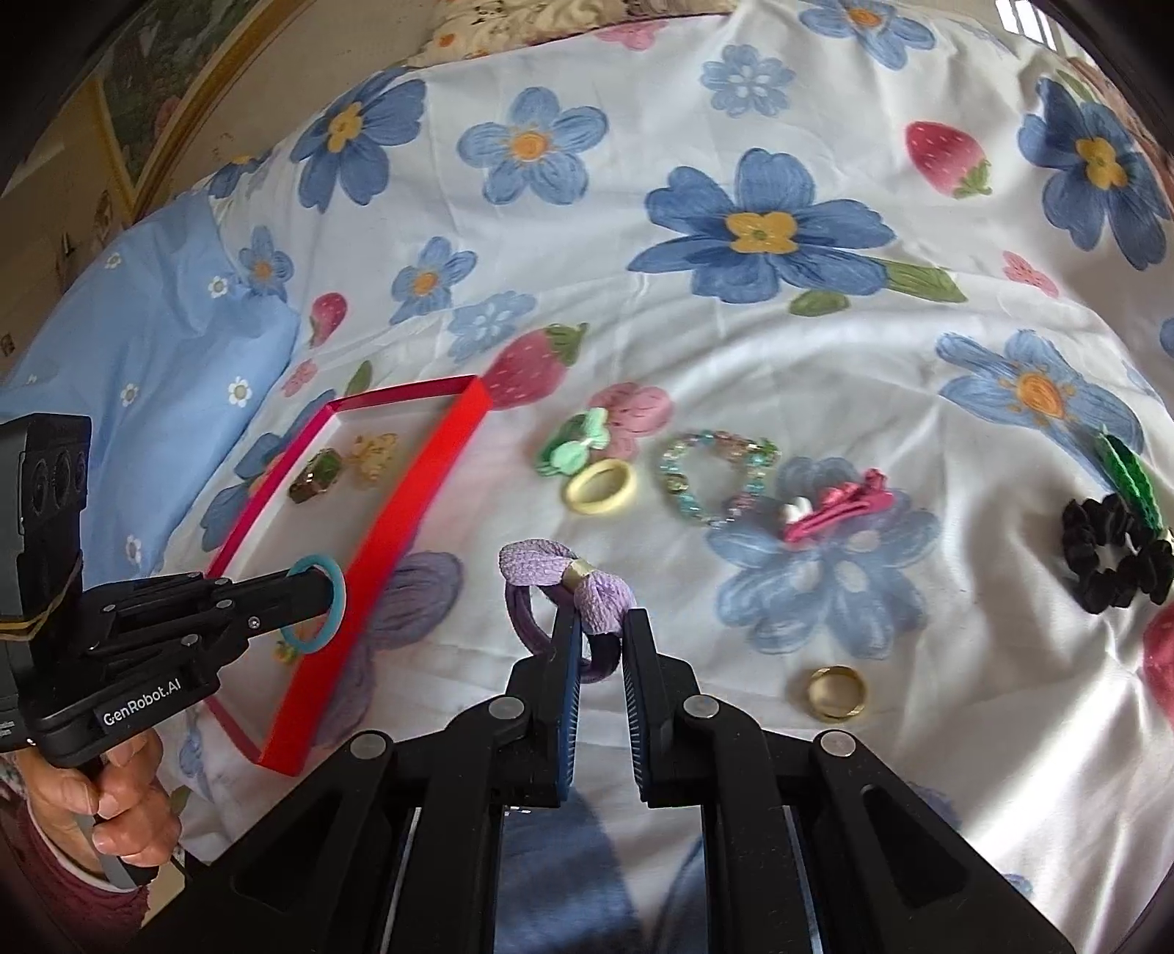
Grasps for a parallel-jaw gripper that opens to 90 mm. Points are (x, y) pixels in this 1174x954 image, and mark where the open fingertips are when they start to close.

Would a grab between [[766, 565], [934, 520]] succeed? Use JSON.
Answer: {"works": false, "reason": "misses"}

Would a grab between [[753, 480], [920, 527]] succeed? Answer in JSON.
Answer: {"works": false, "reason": "slips"}

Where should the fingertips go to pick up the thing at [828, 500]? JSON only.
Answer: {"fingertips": [[751, 526], [909, 480]]}

